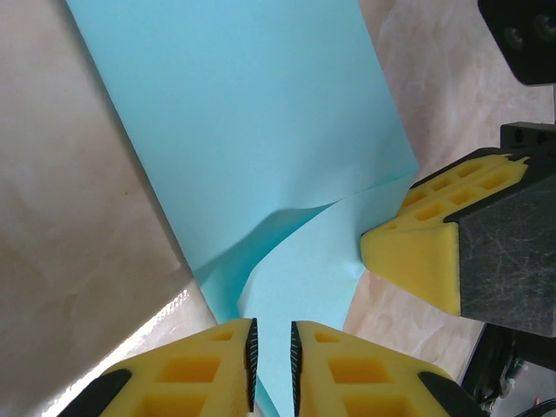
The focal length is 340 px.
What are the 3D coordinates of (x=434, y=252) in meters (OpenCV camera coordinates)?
(0.055, 0.014, 0.114)

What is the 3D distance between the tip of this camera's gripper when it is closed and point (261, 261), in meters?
0.034

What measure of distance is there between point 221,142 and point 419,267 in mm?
81

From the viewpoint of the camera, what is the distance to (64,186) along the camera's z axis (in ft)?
0.275

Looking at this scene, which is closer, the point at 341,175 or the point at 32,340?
the point at 32,340

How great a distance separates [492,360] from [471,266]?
266 mm

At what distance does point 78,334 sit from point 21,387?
16mm

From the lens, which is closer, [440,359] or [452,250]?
[452,250]

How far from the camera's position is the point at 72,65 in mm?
82

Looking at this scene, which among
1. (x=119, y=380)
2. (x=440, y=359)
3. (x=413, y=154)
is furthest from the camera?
(x=440, y=359)

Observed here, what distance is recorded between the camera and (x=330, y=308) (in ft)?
0.477

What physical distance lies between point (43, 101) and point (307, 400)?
88 mm

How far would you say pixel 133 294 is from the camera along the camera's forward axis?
98mm

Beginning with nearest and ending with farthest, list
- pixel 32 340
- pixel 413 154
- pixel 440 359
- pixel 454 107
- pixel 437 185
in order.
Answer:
1. pixel 32 340
2. pixel 437 185
3. pixel 413 154
4. pixel 454 107
5. pixel 440 359

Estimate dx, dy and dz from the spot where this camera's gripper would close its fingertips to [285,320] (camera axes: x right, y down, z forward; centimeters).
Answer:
(0.4, 0.8, 3.8)

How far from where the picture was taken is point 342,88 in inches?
5.76

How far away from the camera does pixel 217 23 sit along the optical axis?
0.348ft

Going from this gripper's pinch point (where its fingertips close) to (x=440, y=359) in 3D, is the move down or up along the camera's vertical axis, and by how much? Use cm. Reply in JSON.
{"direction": "down", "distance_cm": 7.6}

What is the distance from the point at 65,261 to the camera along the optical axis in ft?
0.281

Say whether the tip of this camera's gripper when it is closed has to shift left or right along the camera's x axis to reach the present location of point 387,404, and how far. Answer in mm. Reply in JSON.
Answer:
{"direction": "right", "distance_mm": 19}

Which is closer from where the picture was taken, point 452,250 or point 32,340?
point 32,340

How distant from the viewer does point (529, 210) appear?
0.103m

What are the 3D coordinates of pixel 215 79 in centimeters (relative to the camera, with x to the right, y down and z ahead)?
(-1.8, -4.2, 10.8)

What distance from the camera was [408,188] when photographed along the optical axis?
0.149 m

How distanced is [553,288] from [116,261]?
5.34 inches

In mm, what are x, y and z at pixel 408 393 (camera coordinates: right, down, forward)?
(23, 31, 57)

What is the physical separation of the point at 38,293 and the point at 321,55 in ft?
0.412
